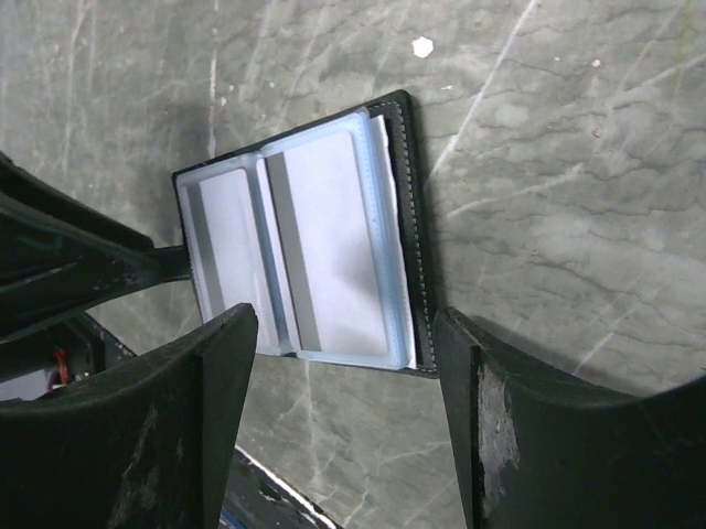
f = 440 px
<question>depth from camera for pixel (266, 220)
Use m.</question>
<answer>0.191 metres</answer>
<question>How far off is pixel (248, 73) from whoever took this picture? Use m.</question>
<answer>0.200 metres</answer>
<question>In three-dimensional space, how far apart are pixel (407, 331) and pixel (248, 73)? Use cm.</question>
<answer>13.8 centimetres</answer>
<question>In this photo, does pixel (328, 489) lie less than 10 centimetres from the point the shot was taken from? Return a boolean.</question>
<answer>False</answer>
